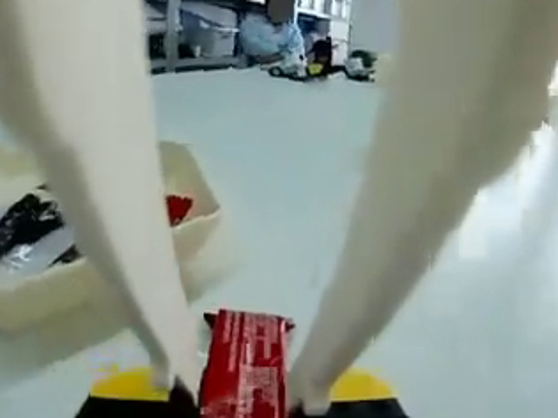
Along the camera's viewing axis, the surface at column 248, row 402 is 9.5 centimetres out.
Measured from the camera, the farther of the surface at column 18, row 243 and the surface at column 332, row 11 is the surface at column 332, row 11.
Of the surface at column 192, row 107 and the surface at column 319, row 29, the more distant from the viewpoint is the surface at column 319, row 29.
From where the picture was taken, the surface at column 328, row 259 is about 21.2 centimetres away.
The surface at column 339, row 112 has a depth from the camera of 65.5 centimetres.
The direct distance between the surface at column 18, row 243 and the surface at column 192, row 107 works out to 46.9 centimetres.
